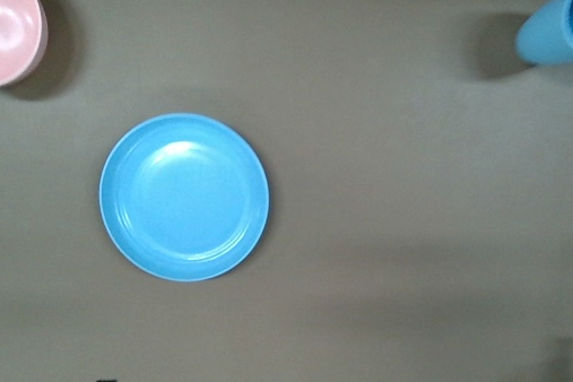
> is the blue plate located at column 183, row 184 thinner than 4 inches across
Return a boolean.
false
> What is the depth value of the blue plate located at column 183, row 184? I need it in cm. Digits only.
53
